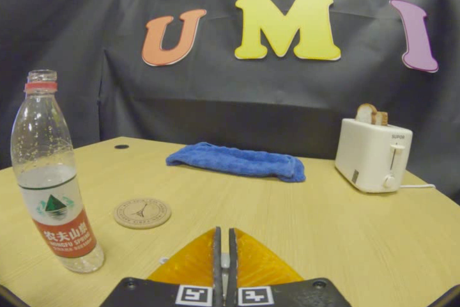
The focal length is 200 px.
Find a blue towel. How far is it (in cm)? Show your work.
Position in the image: (230, 160)
Opposite edges: (175, 152), (303, 170)
Span in the image = sqrt((303 - 175)^2 + (170 - 152)^2) = 129 px
True span ≈ 35.1 cm
Depth = focal length * true span / span in the image = 200 * 35.1 / 129 = 54.4 cm
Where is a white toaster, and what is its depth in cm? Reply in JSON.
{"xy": [375, 144], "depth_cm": 33.3}
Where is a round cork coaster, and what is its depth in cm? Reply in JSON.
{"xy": [142, 213], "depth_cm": 27.4}
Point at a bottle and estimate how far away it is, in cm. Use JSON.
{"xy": [74, 235], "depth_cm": 12.4}
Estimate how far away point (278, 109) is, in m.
0.617
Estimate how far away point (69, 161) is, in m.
0.131
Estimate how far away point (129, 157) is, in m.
0.573
